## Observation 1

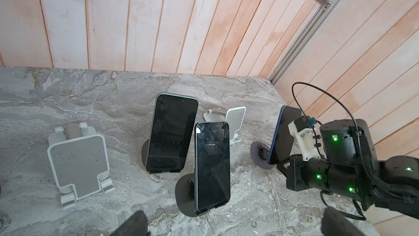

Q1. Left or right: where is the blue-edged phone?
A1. right

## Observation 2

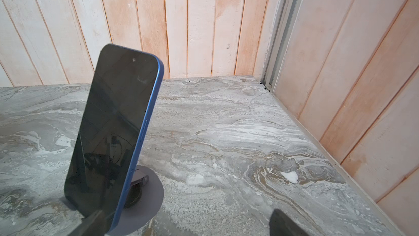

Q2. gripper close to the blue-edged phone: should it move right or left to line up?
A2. left

